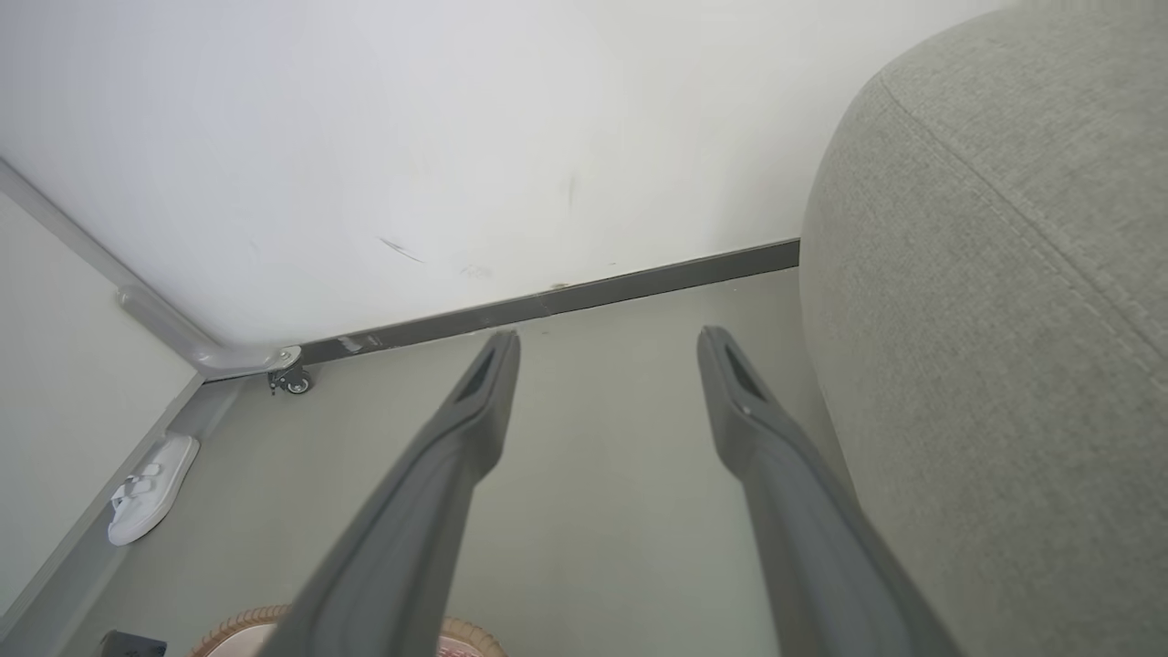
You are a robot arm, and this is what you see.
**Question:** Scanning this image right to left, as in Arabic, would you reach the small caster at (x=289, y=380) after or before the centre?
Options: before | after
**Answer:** after

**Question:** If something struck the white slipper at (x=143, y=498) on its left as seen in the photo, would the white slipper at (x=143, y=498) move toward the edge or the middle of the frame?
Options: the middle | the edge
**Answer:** the middle

